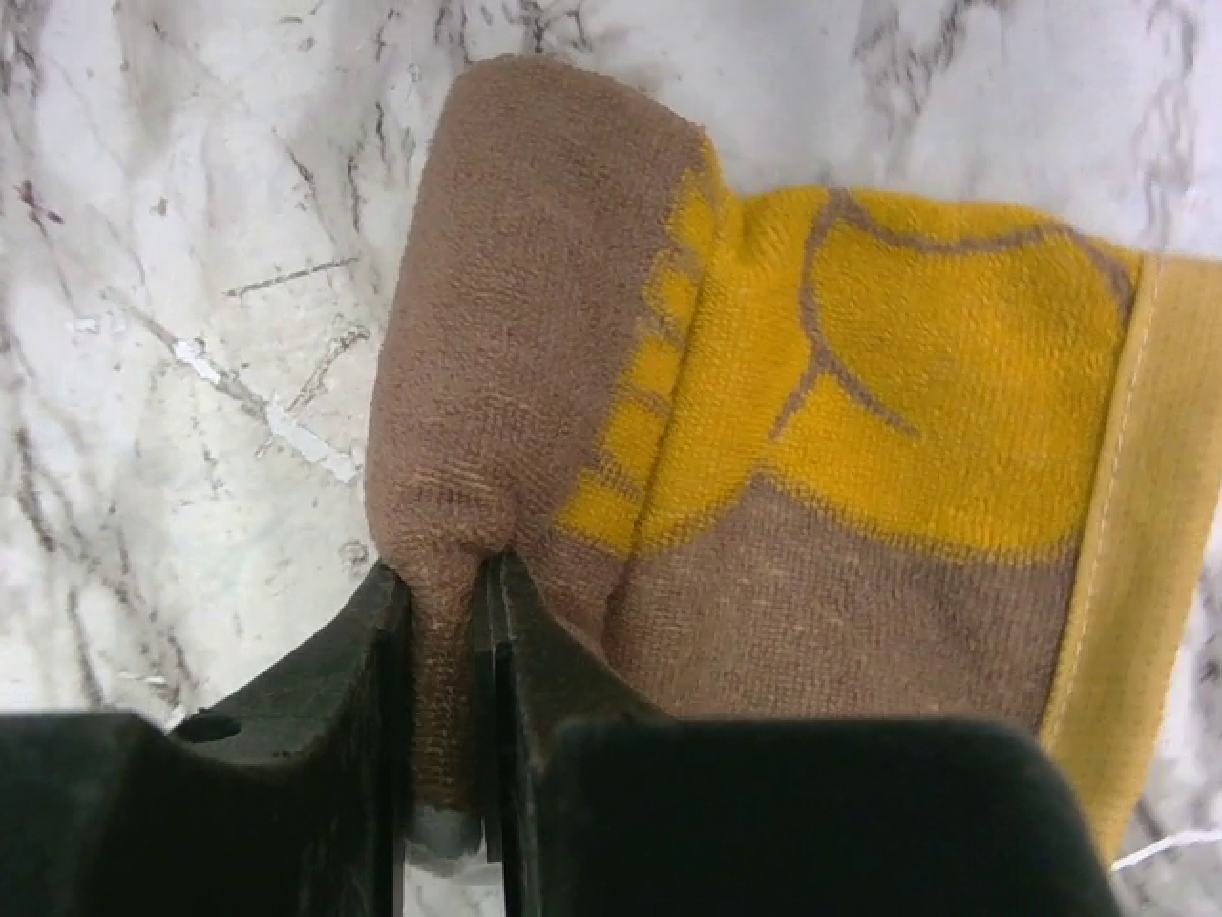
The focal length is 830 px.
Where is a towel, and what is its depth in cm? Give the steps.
Location: (831, 419)
Edge pixels: (373, 409), (1180, 621)
Span in the image = √((1180 − 373)² + (621 − 409)²) = 834 px
True span ≈ 14.5 cm
Depth = focal length × true span / span in the image = 830 × 14.5 / 834 = 14.4 cm
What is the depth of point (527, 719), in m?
0.08
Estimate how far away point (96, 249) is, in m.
0.20
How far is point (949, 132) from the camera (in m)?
0.17
